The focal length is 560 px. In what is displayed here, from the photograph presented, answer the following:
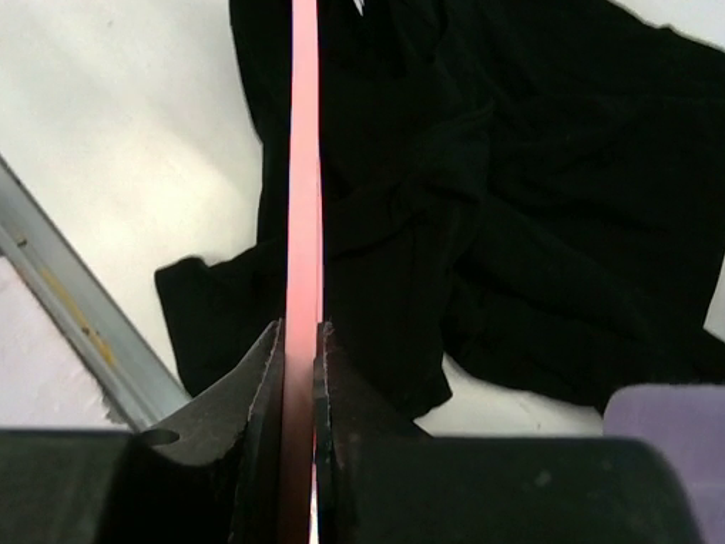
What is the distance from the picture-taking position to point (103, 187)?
407 mm

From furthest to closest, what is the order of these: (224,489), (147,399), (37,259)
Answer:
(37,259) → (147,399) → (224,489)

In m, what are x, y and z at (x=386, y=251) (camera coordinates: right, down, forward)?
(0.016, -0.014, 0.372)

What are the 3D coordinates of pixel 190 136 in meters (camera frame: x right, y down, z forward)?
(-0.129, -0.102, 0.410)

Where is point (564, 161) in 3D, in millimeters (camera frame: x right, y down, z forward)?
(134, -74, 380)

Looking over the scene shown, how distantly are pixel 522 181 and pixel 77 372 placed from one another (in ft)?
1.09

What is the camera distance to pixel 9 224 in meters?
0.41

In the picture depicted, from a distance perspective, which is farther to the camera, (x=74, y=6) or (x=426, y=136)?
(x=74, y=6)

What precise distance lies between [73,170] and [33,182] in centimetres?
3.3

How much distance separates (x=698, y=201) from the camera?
0.37 meters

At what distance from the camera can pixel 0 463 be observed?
0.03 m

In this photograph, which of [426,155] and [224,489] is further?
[426,155]

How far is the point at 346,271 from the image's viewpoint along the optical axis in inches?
14.51

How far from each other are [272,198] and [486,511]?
36.0 centimetres

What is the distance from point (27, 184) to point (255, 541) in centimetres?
44.1

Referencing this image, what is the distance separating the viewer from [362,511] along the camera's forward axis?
32mm

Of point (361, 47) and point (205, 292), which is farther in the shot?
point (361, 47)

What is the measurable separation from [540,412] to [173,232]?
0.28 metres

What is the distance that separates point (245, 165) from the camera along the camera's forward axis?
0.40 meters

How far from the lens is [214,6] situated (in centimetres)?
43.5

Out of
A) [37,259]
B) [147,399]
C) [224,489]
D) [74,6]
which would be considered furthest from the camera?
[74,6]

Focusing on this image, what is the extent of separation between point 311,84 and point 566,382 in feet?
0.86

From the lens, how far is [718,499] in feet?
0.50
